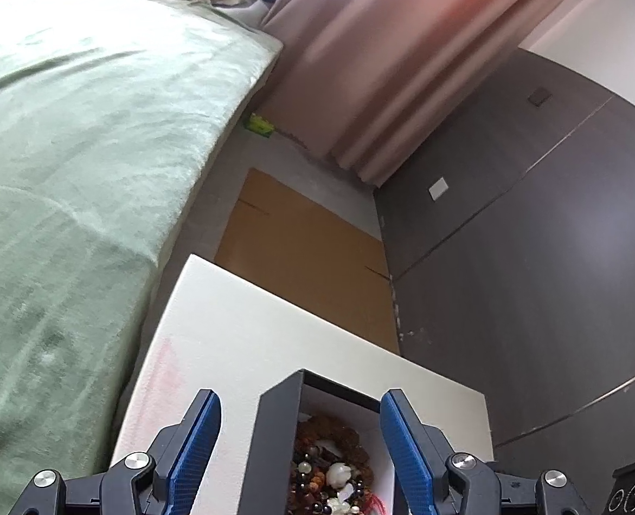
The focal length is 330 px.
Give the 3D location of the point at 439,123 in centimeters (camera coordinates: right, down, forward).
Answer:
(59.2, -67.1, 146.7)

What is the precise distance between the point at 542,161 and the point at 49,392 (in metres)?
1.228

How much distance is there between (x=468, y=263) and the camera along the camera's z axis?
39.54 inches

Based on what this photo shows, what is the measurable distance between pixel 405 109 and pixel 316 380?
1.469 m

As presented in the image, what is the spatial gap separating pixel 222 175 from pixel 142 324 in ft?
3.193

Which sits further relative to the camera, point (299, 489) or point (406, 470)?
point (299, 489)

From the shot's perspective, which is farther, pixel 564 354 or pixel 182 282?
pixel 564 354

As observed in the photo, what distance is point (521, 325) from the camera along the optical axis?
2.418 feet

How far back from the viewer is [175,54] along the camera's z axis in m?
0.557

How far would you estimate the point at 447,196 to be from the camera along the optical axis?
4.072ft

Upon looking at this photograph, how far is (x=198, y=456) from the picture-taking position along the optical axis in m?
0.076

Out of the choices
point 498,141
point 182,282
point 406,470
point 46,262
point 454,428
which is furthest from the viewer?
point 498,141

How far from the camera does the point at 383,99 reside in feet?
4.459

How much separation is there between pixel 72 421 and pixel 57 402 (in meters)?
0.015

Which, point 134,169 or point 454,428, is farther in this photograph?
point 454,428

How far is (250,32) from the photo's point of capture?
1.022 m

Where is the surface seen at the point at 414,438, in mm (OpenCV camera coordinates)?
(28, 50, 81)

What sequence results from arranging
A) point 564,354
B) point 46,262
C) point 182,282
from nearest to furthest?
point 46,262 → point 182,282 → point 564,354

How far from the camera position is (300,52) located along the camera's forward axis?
125.0 cm

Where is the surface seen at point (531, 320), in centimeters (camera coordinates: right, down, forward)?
(55.0, 14.0, 71.9)

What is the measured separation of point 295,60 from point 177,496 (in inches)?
60.17

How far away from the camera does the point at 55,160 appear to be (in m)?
0.242

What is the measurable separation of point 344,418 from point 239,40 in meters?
1.058
